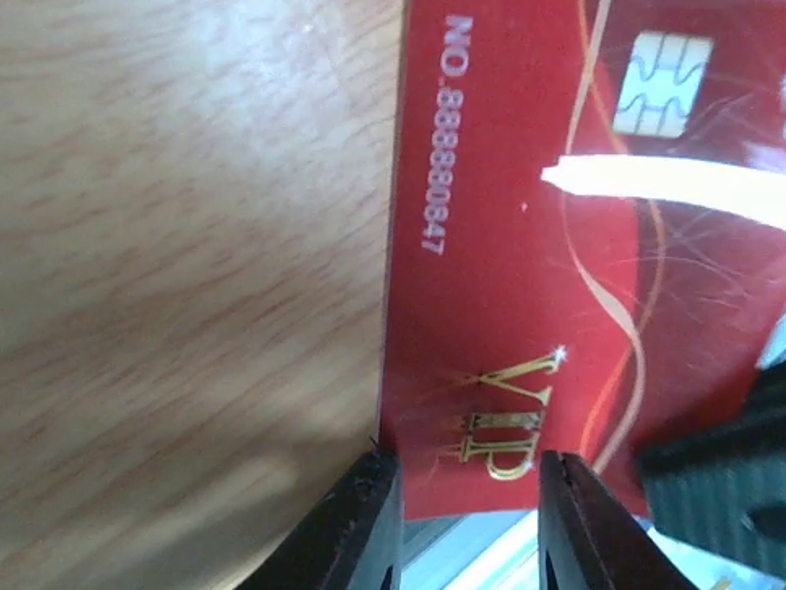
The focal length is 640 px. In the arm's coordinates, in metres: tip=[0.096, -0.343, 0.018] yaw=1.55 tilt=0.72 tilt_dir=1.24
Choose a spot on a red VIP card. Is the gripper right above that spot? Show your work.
Red VIP card: at (630, 151)
Where the gripper would land: (457, 472)
Gap right in the image ≈ 0.021 m
Gap up in the image ≈ 0.050 m
Image right, in the arm's axes = (cos(yaw), sin(yaw)) = (cos(1.55), sin(1.55)) = (0.021, 1.000)
Image up, in the arm's axes = (-sin(yaw), cos(yaw)) = (-1.000, 0.021)
Move = gap right × image right + gap up × image up = 0.021 × (0.021, 1.000) + 0.050 × (-1.000, 0.021) = (-0.050, 0.022) m
Target = tip + move = (0.096, -0.343) + (-0.050, 0.022) = (0.046, -0.321) m
Length of the move = √((-0.050)² + 0.022²) = 0.055 m
Lined up (within 0.02 m)? 0.055 ≥ 0.02, so no
